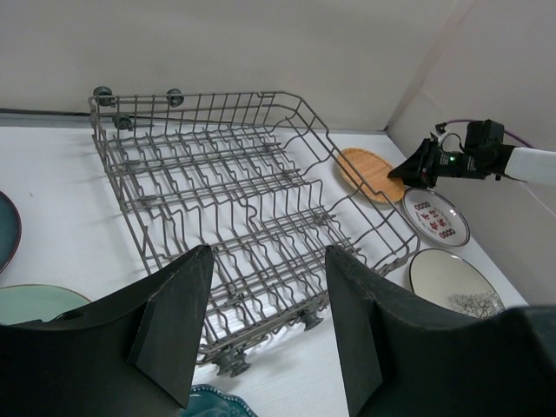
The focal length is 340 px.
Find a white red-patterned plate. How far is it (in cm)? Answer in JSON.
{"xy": [433, 215], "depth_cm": 80.8}
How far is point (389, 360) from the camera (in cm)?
6.3
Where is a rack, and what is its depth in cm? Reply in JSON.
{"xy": [222, 171], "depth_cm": 65.7}
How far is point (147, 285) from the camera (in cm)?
9.7
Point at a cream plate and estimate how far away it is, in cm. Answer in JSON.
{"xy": [443, 278], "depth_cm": 67.1}
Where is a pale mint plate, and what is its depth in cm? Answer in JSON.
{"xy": [23, 303], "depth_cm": 38.9}
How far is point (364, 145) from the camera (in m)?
0.916
